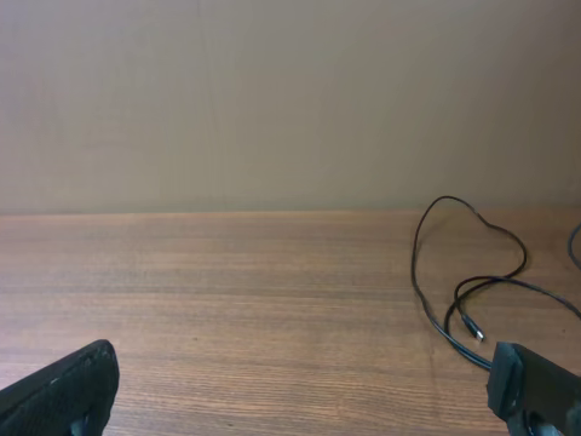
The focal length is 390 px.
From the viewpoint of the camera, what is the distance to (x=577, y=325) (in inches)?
13.68

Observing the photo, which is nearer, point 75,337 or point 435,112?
point 75,337

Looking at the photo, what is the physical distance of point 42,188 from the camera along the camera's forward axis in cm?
71.7

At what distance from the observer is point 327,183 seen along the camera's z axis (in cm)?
62.8

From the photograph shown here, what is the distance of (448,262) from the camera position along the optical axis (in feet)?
1.514

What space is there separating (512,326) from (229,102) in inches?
18.58

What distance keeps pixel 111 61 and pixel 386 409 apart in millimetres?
592

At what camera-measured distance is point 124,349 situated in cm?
38.4

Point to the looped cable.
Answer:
[466, 285]

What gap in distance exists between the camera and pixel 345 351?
1.152 ft

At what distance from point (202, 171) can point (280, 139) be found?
142 mm

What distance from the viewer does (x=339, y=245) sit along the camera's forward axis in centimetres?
52.7

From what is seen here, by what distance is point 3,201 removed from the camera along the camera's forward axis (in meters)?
0.742

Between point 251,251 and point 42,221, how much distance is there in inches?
16.46

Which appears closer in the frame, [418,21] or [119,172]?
[418,21]

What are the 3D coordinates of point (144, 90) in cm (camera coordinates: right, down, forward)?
(-22.2, -19.5, 60.8)

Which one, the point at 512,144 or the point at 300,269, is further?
the point at 512,144

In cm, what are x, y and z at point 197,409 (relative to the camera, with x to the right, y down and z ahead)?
(-7.2, 15.1, 31.1)
